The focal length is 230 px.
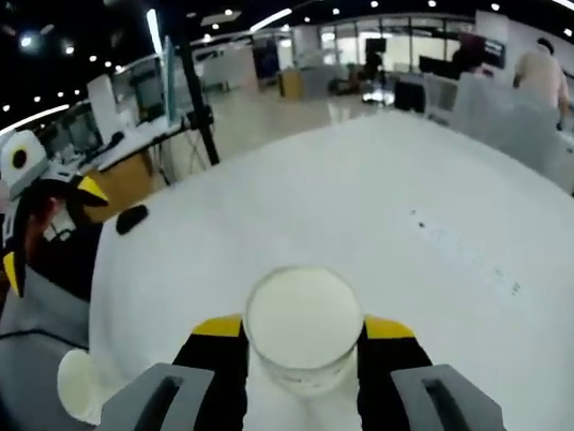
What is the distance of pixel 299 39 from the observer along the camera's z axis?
14.922ft

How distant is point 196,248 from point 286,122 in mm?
3626

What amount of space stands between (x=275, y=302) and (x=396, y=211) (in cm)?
33.6

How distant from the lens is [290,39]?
4.53 m

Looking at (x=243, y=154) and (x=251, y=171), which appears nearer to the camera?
(x=251, y=171)

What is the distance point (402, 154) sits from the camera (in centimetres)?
52.9

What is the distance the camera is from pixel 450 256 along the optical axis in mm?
267

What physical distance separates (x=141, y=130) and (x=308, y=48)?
5.78 metres

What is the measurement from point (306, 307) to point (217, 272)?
0.26m

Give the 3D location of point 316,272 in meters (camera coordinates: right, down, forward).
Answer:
(0.014, 0.027, 0.103)

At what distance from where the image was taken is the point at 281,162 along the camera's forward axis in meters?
0.57

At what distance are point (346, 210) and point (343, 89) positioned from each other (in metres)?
5.22

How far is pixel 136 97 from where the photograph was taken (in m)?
4.34

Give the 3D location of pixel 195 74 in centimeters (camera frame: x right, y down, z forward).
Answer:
(-29.3, -43.8, 57.0)

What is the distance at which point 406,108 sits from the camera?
11.542 ft

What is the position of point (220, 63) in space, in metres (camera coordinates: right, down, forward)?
(-1.719, -3.752, 4.566)

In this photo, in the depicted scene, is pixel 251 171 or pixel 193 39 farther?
pixel 193 39

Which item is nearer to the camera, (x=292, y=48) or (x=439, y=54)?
(x=439, y=54)

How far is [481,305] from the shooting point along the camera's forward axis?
19.6 centimetres

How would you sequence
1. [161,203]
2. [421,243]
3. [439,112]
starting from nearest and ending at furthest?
[421,243] → [161,203] → [439,112]

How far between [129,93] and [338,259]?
6592 mm

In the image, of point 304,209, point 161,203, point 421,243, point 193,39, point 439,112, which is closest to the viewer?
point 421,243

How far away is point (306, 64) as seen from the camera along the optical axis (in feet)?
14.76
